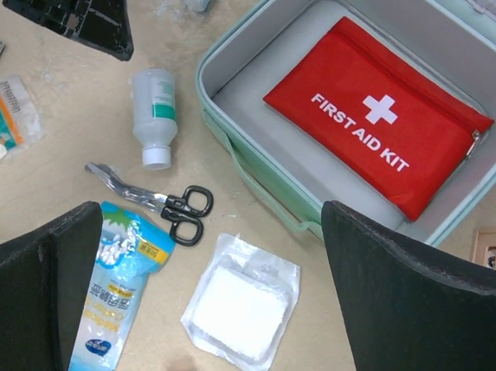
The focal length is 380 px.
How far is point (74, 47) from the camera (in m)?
0.447
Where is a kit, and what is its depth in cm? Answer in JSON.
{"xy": [460, 20], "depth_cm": 34.8}
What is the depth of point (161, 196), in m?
0.399
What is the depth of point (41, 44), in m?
0.451
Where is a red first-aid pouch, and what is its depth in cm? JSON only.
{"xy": [402, 132], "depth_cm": 37.3}
